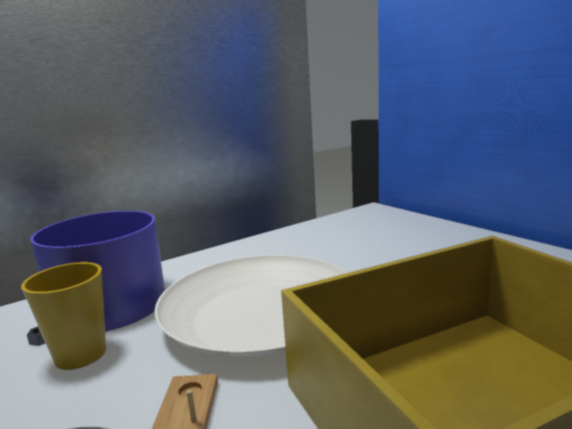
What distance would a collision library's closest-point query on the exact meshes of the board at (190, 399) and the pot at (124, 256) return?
6 inches
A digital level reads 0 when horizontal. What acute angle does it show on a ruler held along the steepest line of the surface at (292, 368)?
90 degrees
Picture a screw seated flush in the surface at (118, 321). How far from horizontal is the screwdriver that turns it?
1 degree
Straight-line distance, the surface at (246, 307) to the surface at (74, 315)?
8 inches
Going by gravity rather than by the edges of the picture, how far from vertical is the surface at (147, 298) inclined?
1 degree
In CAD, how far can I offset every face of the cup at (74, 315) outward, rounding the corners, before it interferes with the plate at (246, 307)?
2 inches
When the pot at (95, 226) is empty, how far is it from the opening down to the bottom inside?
4 inches
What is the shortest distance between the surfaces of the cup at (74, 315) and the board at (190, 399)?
4 inches
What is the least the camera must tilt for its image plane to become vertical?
16 degrees
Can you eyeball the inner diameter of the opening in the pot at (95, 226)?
6 inches
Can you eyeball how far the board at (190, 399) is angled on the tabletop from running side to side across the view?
89 degrees
